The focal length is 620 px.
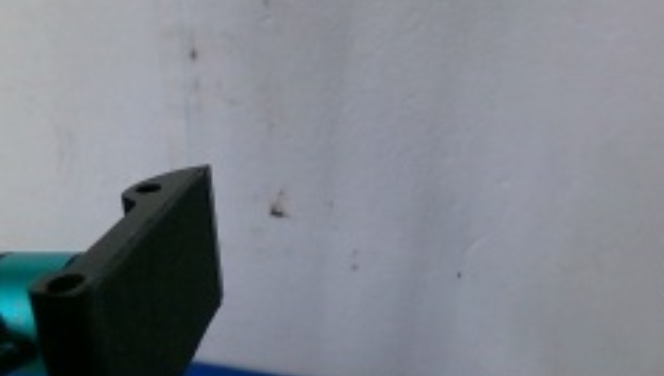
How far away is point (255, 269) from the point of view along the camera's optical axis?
29.1 cm

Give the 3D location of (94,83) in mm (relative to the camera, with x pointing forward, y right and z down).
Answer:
(277, -102, -45)

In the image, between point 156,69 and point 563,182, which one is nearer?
point 563,182

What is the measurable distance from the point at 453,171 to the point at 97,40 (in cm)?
16.0

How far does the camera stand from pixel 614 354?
0.265 m

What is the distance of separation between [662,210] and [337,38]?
151 mm

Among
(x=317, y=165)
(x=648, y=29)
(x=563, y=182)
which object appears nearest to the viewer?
(x=648, y=29)

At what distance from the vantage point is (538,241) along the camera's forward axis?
25.6 centimetres

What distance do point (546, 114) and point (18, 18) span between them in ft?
0.740

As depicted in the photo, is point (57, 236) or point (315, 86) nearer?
point (315, 86)

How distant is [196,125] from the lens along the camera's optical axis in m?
0.273

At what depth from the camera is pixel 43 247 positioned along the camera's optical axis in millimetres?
313

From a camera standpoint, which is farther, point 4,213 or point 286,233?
point 4,213

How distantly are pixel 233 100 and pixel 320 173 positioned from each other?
0.048 meters

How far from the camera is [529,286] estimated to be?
0.264 metres

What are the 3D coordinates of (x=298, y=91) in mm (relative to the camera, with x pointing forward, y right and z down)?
(258, -14, -40)

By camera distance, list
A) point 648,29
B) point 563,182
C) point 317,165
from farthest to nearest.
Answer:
1. point 317,165
2. point 563,182
3. point 648,29

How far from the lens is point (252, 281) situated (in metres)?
0.293

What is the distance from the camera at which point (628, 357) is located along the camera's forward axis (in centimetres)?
26.4

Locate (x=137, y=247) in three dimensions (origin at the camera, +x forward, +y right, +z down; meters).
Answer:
(0.080, -0.024, 0.008)

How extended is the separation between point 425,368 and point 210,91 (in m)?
0.160

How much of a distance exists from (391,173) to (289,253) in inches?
2.41

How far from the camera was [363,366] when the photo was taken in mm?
295
